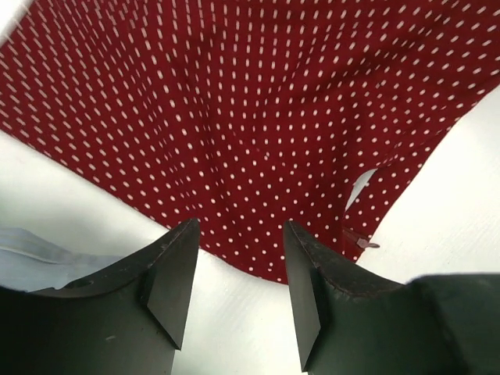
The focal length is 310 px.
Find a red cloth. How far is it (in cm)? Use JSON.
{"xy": [237, 115], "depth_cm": 28.2}
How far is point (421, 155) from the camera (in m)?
0.278
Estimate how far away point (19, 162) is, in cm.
29.0
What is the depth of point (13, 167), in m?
0.290
